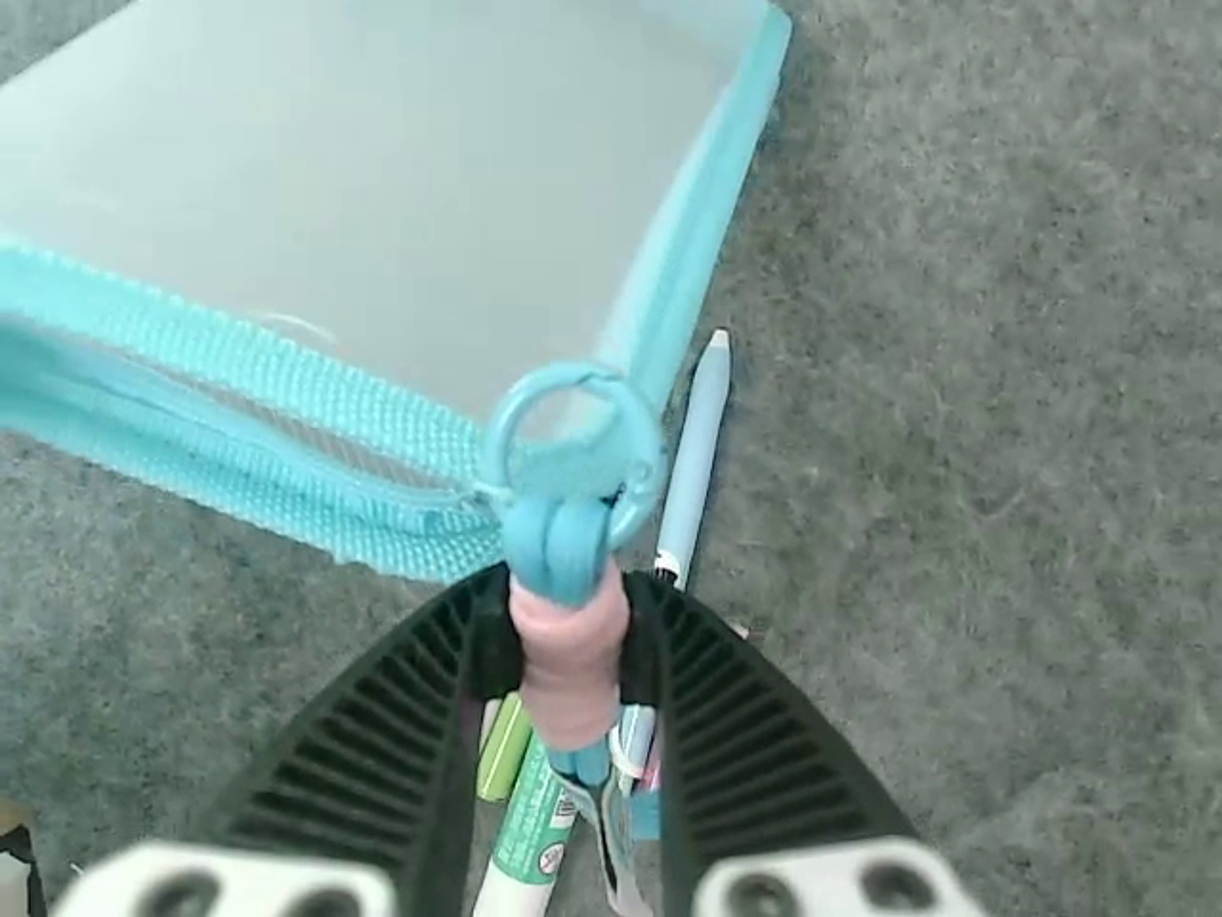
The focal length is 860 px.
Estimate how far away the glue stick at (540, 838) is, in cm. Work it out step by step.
Actual span ≈ 1.8 cm
Edges: (503, 825), (564, 846)
Span in the image = √((564 − 503)² + (846 − 825)²) = 65 px
Depth = focal length × actual span ÷ span in the image = 860 × 1.8 ÷ 65 = 23.8 cm
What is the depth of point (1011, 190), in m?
0.265
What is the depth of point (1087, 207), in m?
0.265
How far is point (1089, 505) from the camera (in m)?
0.263
